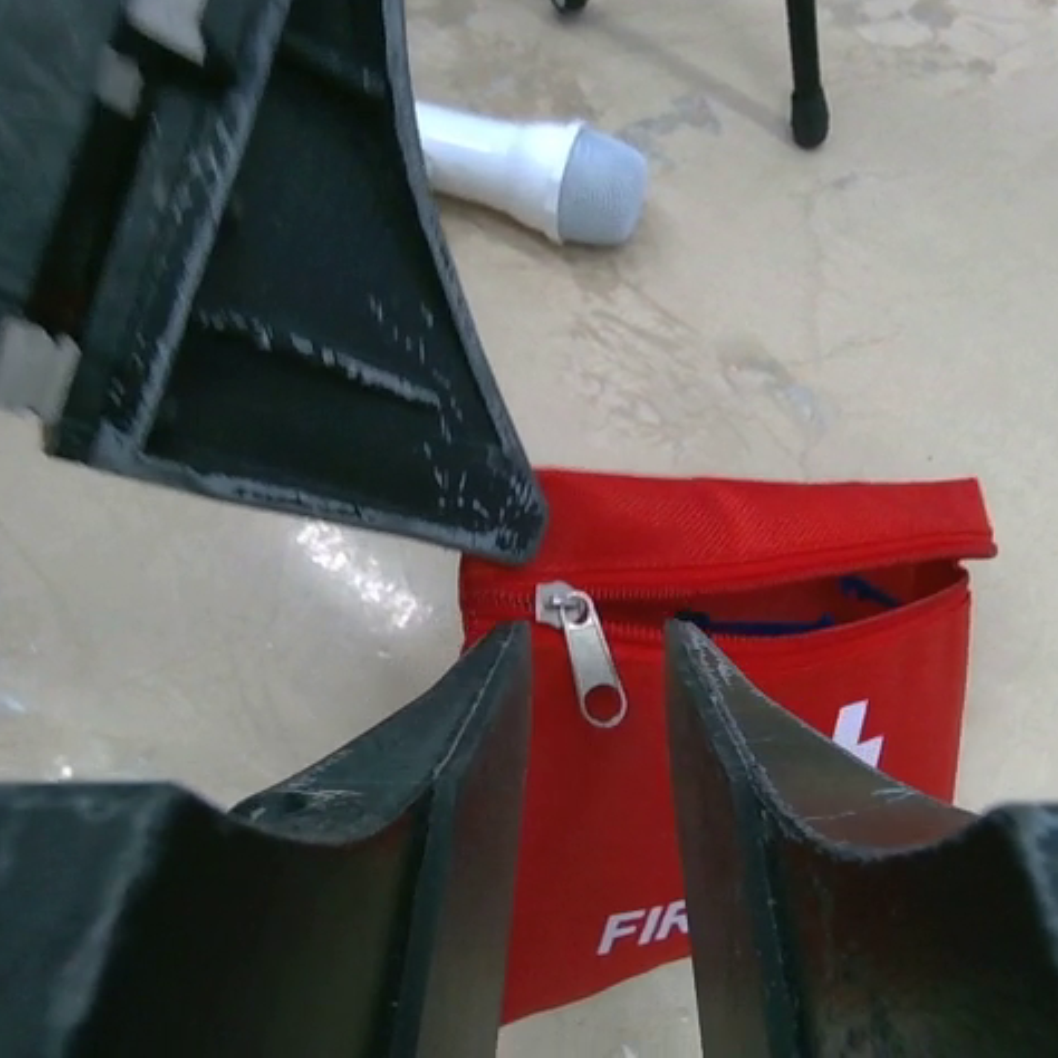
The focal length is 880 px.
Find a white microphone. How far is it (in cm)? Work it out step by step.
Pixel: (568, 177)
Opposite edges: (522, 222), (533, 124)
Size in pixels = √((533 - 522)² + (222 - 124)²) = 99 px
Real size ≈ 3.9 cm
Depth = focal length · real size / size in pixels = 880 · 3.9 / 99 = 34.7 cm
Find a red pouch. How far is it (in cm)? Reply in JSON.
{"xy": [710, 550], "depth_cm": 19.0}
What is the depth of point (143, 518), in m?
0.33
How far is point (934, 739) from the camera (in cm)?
24.1
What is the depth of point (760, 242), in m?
0.41
